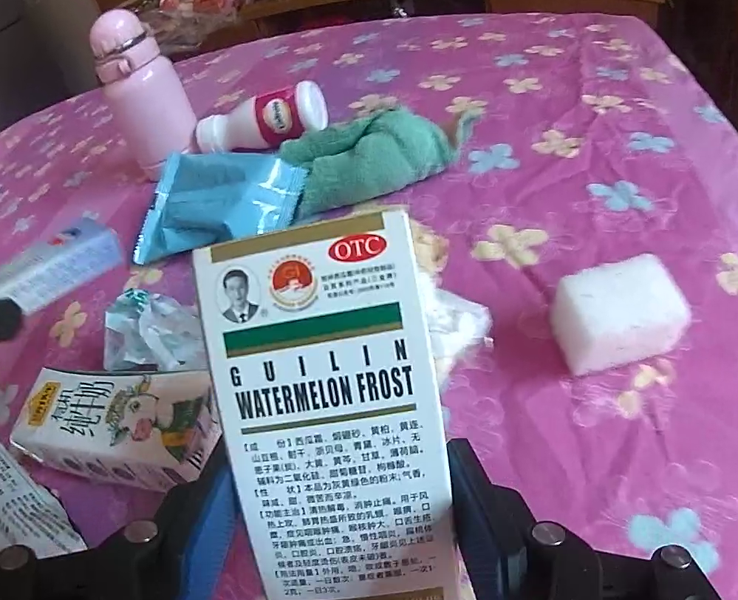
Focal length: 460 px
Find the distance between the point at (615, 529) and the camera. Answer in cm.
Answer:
I'd say 14.1 cm.
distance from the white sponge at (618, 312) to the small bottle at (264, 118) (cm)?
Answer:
Around 29.9 cm, point to point.
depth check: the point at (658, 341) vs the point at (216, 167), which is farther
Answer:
I'd go with the point at (216, 167).
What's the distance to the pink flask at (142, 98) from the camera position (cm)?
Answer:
Somewhere near 32.5 cm.
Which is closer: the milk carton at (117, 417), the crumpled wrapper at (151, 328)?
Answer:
The milk carton is in front.
